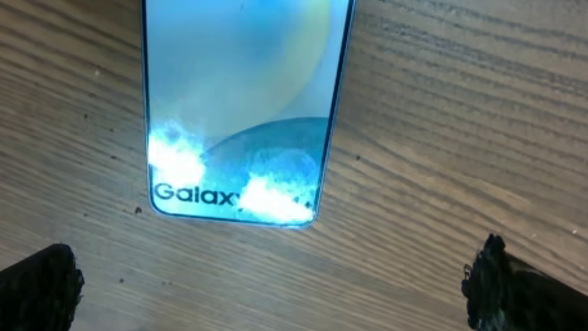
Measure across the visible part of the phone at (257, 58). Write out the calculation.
True size ≈ 7.5 cm
Endpoints: (142, 58), (343, 58)
Size in the image = 343 − 142 = 201 px
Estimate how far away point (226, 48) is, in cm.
15.2
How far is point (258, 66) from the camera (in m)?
0.155
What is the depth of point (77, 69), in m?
0.166
